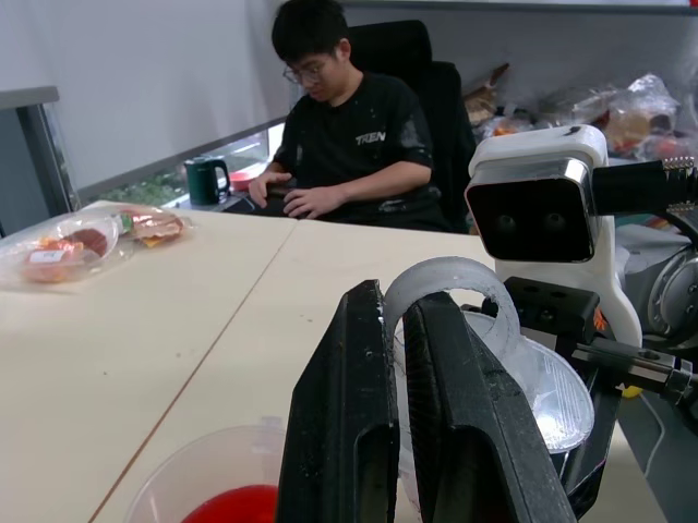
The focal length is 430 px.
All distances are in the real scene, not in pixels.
Operator: Can you estimate how far the point at (259, 274) is from the point at (409, 111)?
Robot: 27.0in
Operator: the point at (352, 85) further than 80in from cam
Robot: no
Operator: how far between the point at (462, 385) and the point at (368, 77)
Robot: 44.2in
Operator: Measured from the camera, is the point at (462, 385) farther than the point at (368, 77)?
Robot: no
Operator: depth of the point at (176, 367)
Robot: 16.0in
Operator: whats closer to the camera the point at (409, 111) or the point at (19, 262)
Robot: the point at (19, 262)
Operator: What's the distance between the point at (352, 85) and the point at (19, 262)?
Robot: 32.2in
